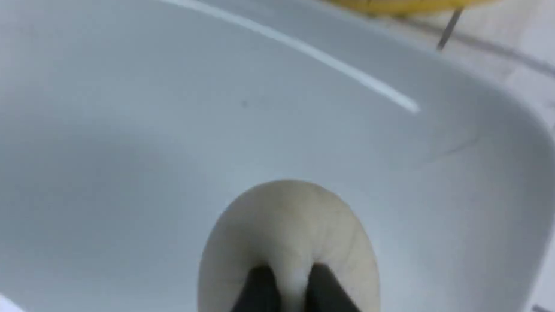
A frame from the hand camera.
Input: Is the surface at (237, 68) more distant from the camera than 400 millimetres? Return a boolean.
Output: false
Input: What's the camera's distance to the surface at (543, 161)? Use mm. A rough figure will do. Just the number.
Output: 195
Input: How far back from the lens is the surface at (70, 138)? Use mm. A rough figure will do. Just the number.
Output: 244
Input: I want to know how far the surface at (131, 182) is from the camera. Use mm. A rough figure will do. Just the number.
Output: 234
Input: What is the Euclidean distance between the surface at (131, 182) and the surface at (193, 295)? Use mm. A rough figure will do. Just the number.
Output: 56
